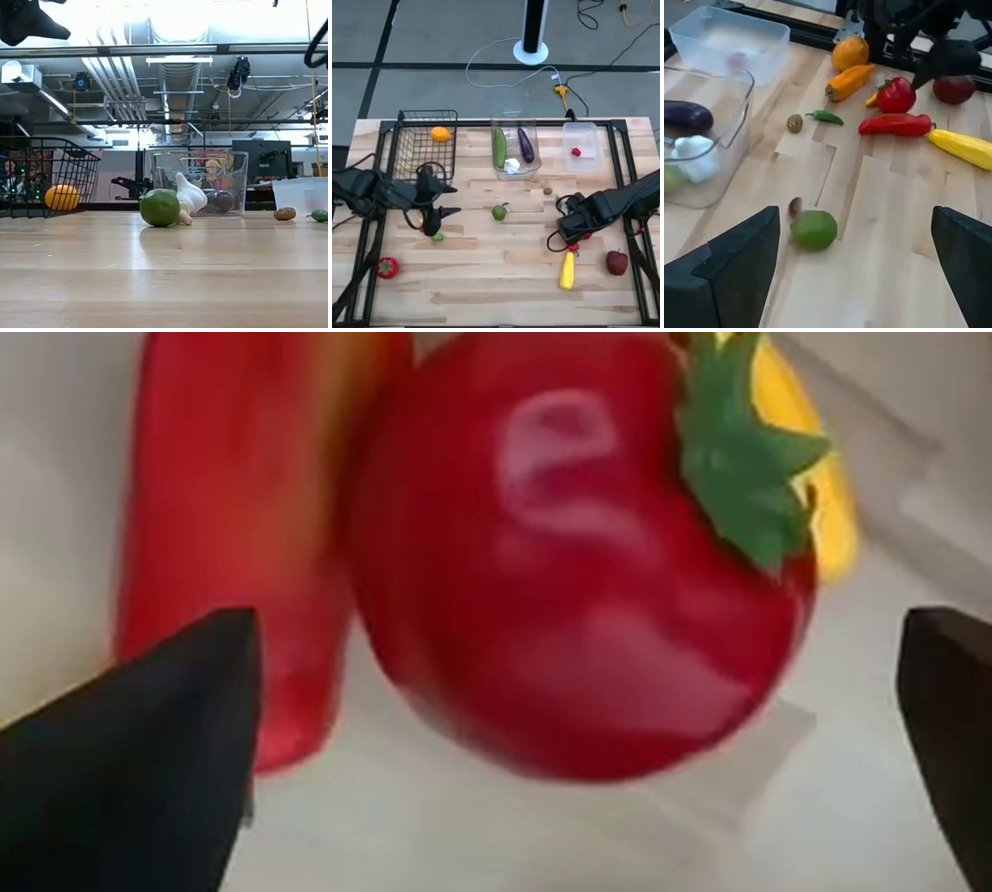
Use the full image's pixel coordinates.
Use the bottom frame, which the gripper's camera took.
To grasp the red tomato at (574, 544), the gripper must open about 5 centimetres.
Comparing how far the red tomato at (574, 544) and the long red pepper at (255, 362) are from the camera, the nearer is the red tomato.
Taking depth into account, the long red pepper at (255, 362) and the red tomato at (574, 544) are 5 centimetres apart.
